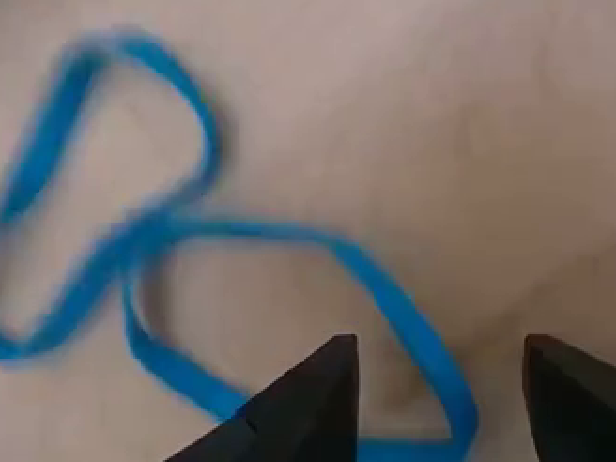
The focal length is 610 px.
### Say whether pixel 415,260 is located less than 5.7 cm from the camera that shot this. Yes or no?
No.

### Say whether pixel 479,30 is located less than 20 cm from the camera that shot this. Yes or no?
Yes.

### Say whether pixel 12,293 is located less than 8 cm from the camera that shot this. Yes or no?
No.

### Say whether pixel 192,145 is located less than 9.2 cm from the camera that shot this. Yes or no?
No.

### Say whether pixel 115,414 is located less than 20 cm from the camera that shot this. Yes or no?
Yes.

